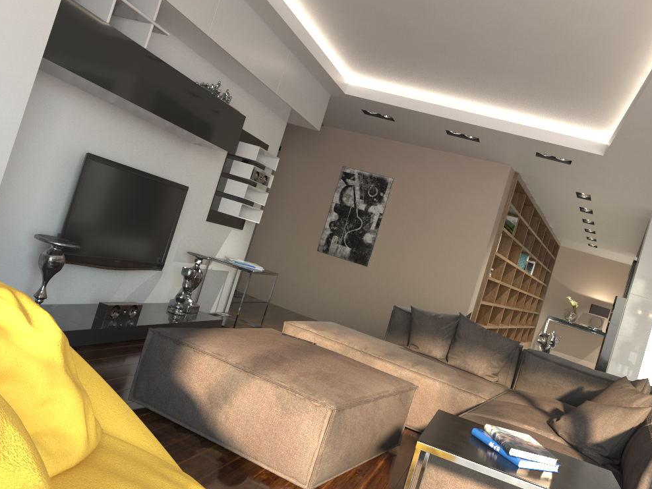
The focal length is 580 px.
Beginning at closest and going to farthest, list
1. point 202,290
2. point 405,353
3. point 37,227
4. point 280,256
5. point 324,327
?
1. point 37,227
2. point 405,353
3. point 324,327
4. point 202,290
5. point 280,256

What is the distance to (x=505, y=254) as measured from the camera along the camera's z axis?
7.74m

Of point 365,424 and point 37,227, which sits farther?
point 37,227

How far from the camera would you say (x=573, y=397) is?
3838 mm

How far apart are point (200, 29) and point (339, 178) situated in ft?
13.0

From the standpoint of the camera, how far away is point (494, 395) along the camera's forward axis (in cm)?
362

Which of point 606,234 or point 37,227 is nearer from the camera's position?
point 37,227

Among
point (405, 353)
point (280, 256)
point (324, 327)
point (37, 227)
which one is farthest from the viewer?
point (280, 256)

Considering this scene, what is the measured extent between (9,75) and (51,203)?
1103 mm

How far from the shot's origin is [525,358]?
13.5 feet

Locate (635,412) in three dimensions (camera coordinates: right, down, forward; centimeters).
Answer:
(144, 79, 256)

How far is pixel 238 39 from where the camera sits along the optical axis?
170 inches

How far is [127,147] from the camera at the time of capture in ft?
13.7

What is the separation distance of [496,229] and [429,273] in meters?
0.98

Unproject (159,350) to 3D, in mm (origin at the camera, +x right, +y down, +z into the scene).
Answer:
(-767, 492, 2809)

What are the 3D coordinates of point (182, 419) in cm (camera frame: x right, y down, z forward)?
(-64, 79, 270)

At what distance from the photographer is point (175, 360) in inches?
108

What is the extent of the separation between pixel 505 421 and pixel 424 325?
151cm

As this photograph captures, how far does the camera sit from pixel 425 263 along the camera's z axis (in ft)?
22.9

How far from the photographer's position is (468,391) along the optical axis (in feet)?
11.6

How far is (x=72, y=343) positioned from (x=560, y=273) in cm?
1167

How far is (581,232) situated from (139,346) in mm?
8417

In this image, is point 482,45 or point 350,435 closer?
point 350,435
